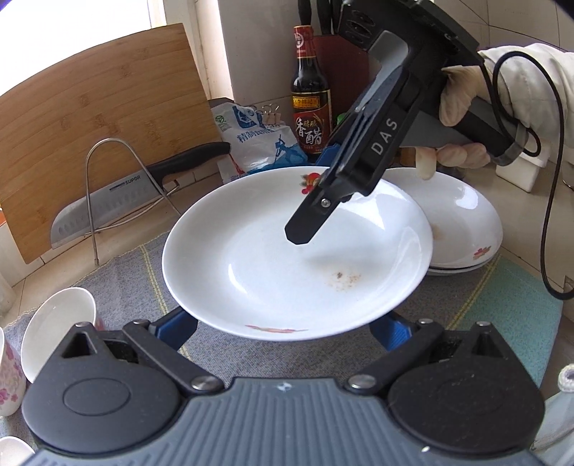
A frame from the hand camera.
<question>depth of the surface at column 385, row 365
[A] 6.5cm [B] 3.1cm [C] 1.5cm [D] 13.6cm</question>
<answer>A</answer>
<question>Which one is more distant from the lens: the surface at column 223, row 66 or the surface at column 192, row 274?
[A] the surface at column 223, row 66 [B] the surface at column 192, row 274</question>
<answer>A</answer>
<question>Estimate depth: the surface at column 102, row 102.
[A] 27.1cm [B] 81.7cm [C] 47.1cm [D] 15.6cm</question>
<answer>A</answer>
<question>With the surface at column 378, row 38 as zero, what's the depth of the surface at column 333, row 61?
[A] 88.7cm [B] 24.6cm [C] 168.2cm [D] 46.7cm</question>
<answer>B</answer>
<question>I want to know how far the surface at column 310, row 419 is from the camera.
[A] 1.9cm [B] 3.0cm [C] 4.7cm</question>
<answer>C</answer>
